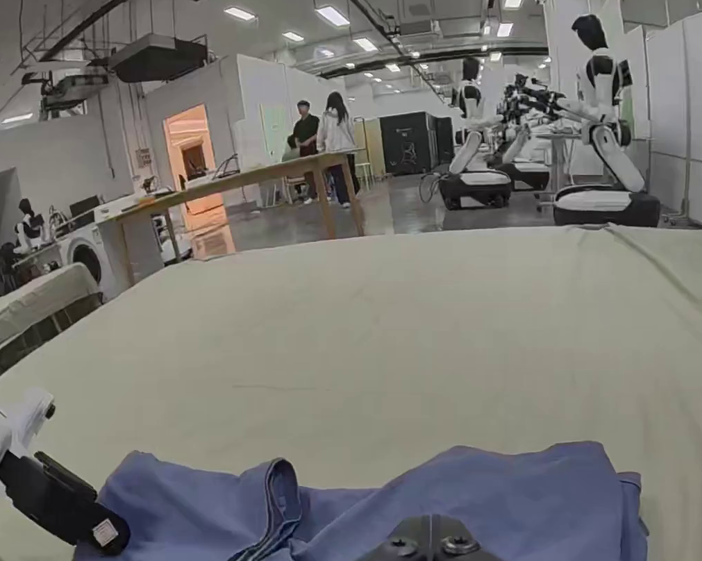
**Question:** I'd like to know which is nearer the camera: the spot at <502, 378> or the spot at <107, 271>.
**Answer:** The spot at <502, 378>

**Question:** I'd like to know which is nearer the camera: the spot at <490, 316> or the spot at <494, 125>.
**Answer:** The spot at <490, 316>

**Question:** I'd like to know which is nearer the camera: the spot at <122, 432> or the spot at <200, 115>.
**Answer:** The spot at <122, 432>

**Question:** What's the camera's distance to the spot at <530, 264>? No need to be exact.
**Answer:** About 73cm

